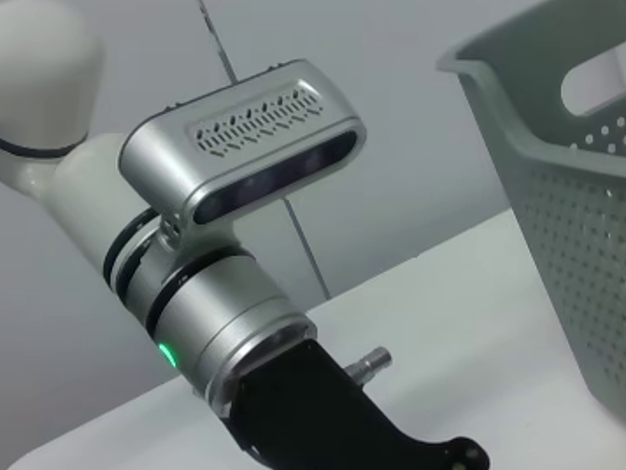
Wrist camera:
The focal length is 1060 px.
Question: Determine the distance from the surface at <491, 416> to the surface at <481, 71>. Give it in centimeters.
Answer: The distance is about 20.4 centimeters.

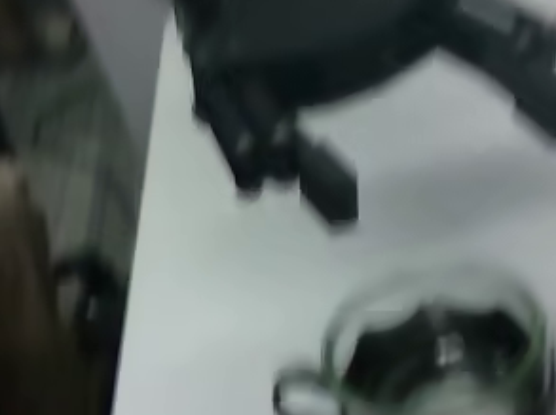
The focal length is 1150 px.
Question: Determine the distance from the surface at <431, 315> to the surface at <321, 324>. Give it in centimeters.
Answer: The distance is about 7.0 centimeters.

